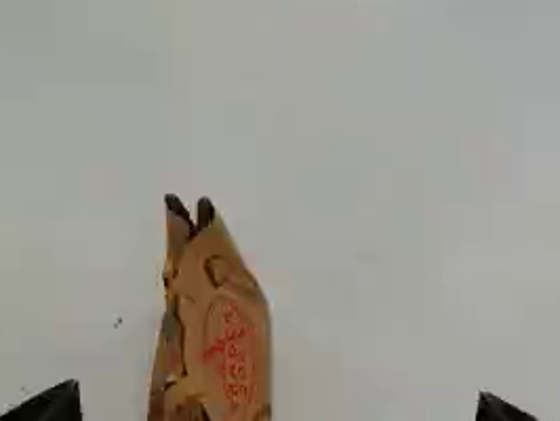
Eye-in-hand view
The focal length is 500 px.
3D distance between point 150,9 and the crumpled brown paper grocery bag near 228,352	97.7cm
lens-to-crumpled brown paper grocery bag near 228,352 distance	65.4cm
estimated 3D distance, point 377,139 to point 409,323	42.2cm
lens-to-point 348,114 distance	116.5cm
more distant: point 523,104 or point 409,323	Point 523,104
straight-line distance point 487,137 to point 453,139	7.8cm
lens-to-point 453,139 distance	114.0cm
point 348,114 to point 523,104 dist	41.0cm
